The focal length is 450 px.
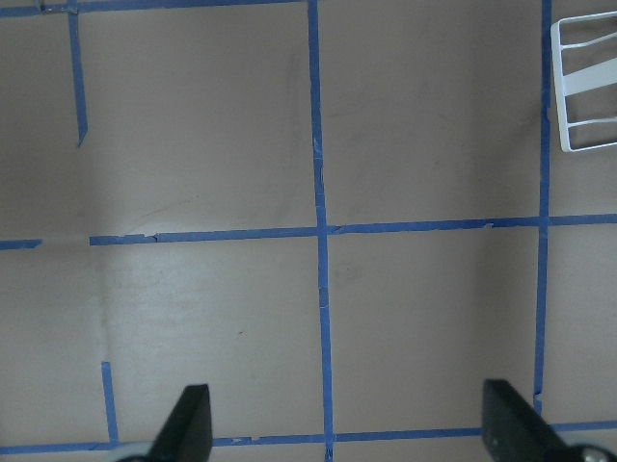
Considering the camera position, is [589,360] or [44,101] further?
[589,360]

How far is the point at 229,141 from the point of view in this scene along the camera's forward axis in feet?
1.543

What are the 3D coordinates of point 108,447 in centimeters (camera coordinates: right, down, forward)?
(-23.2, 24.9, 51.3)

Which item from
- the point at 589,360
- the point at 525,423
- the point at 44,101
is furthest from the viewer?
the point at 589,360

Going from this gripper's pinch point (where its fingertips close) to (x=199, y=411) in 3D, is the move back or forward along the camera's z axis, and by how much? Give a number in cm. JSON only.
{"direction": "back", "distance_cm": 2.9}

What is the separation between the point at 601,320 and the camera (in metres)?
0.496

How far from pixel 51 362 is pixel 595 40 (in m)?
0.676

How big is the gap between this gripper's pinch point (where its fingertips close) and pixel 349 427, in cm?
39.0

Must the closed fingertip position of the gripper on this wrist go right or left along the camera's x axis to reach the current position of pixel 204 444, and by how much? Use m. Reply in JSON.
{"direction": "left", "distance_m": 0.044}

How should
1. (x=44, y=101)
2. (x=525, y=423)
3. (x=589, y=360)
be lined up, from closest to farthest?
(x=525, y=423), (x=44, y=101), (x=589, y=360)

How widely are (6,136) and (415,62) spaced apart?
434 millimetres

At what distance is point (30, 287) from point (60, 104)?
201 mm

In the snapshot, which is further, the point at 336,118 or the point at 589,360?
the point at 589,360

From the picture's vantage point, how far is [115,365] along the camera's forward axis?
501mm

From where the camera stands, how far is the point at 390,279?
49.0cm

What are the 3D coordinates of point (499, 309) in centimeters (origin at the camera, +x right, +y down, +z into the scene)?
(20.9, 8.7, 49.4)

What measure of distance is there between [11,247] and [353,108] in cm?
39.7

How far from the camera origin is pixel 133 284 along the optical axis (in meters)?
0.489

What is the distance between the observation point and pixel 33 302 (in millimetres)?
492

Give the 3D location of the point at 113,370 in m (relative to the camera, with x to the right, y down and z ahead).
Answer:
(-0.221, 0.156, 0.502)

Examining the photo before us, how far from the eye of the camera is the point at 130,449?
0.513 metres

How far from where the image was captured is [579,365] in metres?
0.502

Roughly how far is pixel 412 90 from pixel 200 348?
0.360 m

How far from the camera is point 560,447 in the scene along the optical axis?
0.359ft

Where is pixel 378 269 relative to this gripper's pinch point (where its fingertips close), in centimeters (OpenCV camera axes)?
(6.2, -1.6, 32.8)

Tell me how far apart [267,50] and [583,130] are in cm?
33.9

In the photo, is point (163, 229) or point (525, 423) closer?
point (525, 423)
